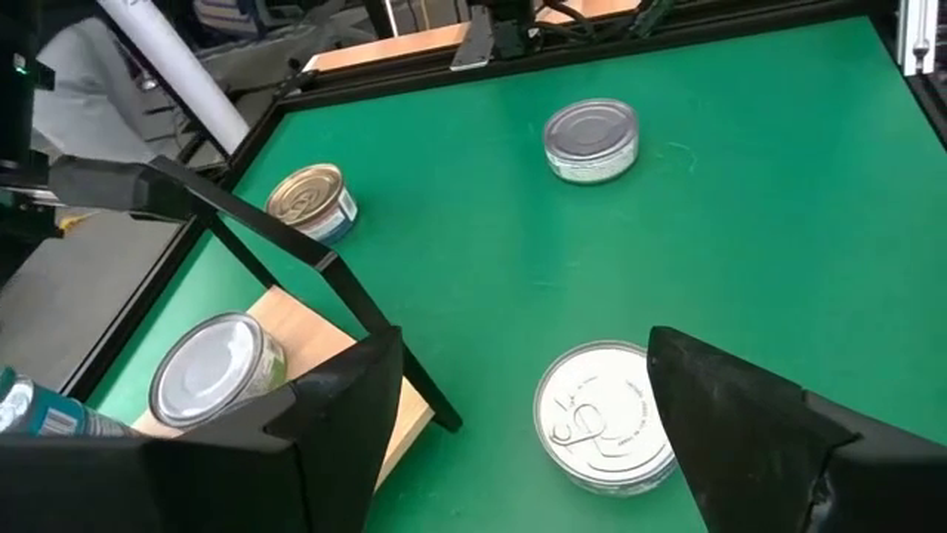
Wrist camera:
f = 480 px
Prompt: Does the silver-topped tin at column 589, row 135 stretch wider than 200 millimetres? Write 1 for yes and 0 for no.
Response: 0

